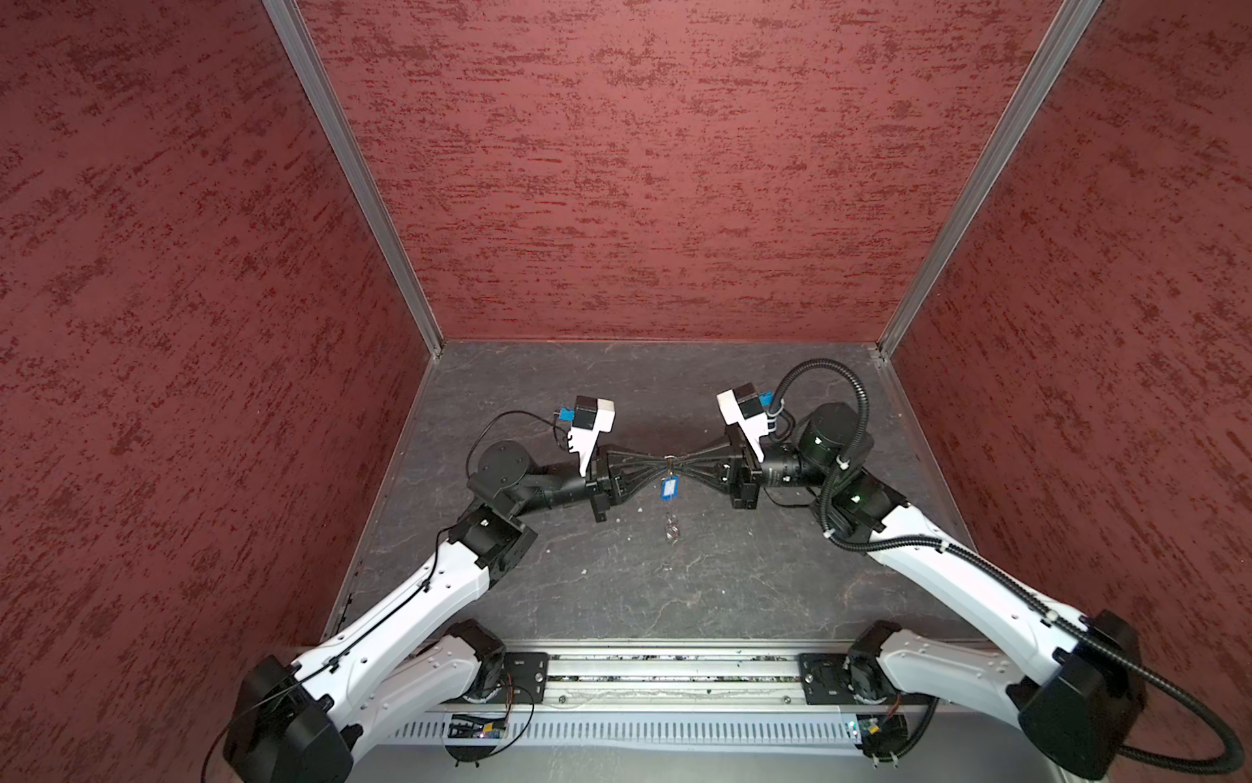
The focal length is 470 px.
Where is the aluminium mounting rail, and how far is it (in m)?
(587, 676), 0.771 m
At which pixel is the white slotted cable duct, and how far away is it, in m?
(536, 732), 0.715 m
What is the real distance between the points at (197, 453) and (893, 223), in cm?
125.1
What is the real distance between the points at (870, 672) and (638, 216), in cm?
88.3
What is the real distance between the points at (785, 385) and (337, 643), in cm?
51.0
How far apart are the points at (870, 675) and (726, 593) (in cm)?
25.5
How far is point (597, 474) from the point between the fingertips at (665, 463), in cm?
9.7
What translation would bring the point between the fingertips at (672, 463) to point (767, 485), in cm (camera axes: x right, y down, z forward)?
11.9, 2.5, -1.5
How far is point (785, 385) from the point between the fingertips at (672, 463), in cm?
17.9
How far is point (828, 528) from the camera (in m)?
0.550
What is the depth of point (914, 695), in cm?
73.9
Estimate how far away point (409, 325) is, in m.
1.163
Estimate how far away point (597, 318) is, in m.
1.215
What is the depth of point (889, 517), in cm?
53.2
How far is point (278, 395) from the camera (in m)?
0.730
